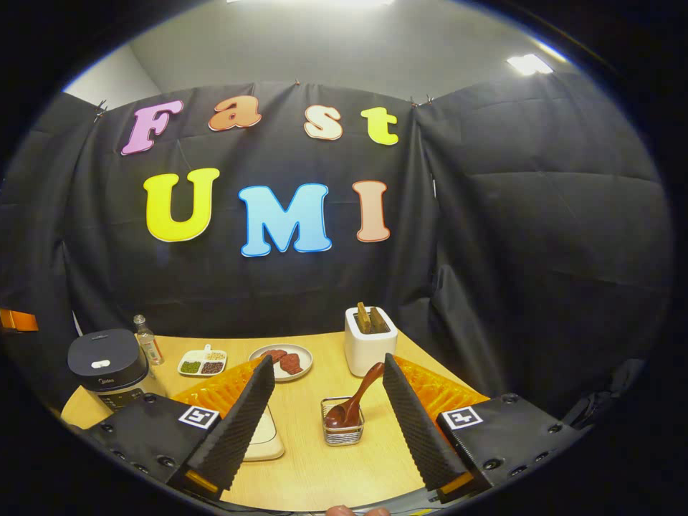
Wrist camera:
Question: Nearer to camera: point (350, 432), or point (462, 160)?
Answer: point (350, 432)

Question: Determine the distance from point (290, 120) to point (462, 160). (in centimeters) No need to be exact. Digits only.
Answer: 85

Question: How far is point (463, 256) from me, looking through this camera? (in centimeters) No need to be exact. Digits only.
Answer: 98

